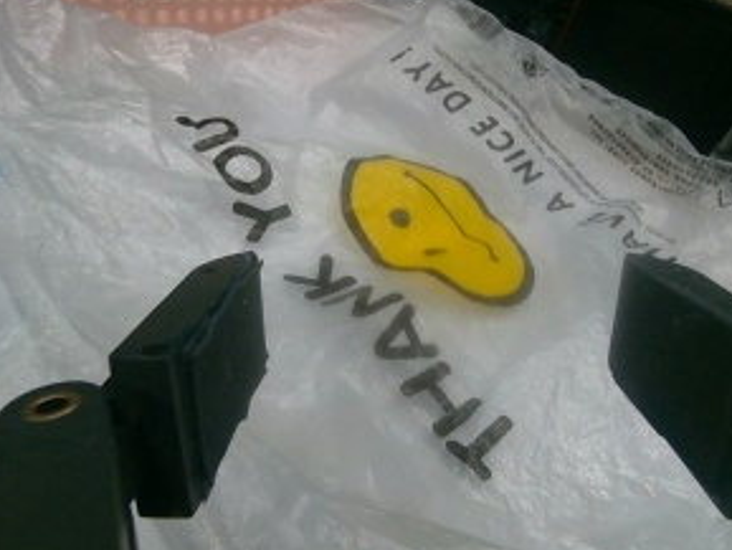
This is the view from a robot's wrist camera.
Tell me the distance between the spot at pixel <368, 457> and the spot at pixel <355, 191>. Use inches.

5.8 in

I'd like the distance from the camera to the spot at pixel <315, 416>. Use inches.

7.8 in

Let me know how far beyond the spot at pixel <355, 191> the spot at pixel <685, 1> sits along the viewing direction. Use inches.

24.8 in

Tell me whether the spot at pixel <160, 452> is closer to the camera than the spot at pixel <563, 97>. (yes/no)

yes

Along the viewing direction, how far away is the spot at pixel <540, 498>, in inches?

7.4 in

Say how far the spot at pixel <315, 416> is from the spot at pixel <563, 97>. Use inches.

10.0 in

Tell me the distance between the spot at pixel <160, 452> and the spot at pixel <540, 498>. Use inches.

6.1 in

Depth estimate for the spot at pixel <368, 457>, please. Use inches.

7.5 in

